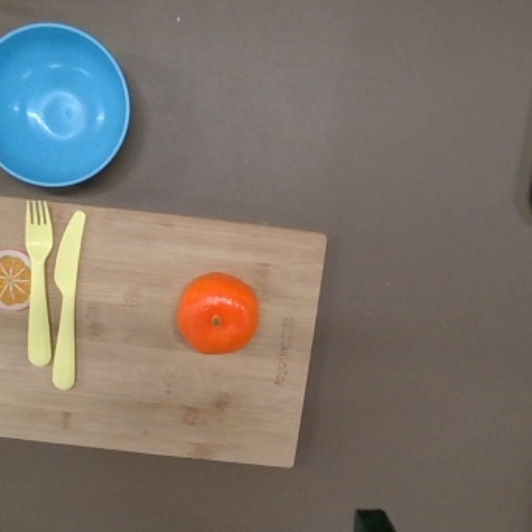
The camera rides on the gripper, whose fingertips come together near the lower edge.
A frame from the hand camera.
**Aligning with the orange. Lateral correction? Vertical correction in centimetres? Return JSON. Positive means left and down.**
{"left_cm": -1.1, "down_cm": -1.3}

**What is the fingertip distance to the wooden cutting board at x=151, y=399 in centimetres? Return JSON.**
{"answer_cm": 43.8}

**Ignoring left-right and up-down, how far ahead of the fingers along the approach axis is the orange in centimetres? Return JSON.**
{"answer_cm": 36.4}

